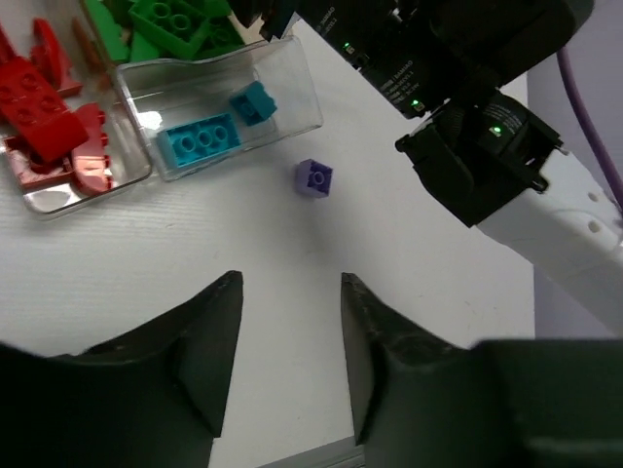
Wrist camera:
Question: Relative to my gripper, is the green lego @ 109,31 on the left or the right? Reply in plain English.
Answer: Left, as far as I can tell.

Question: What's the distance to the green lego @ 109,31 from the camera position? I need it in mm. Reply in plain English.
Answer: About 273 mm.

Question: What's the spacing between the jaw tips and the cyan lego @ 200,140? I need it in mm. Reply in plain English.
Answer: It measures 227 mm.

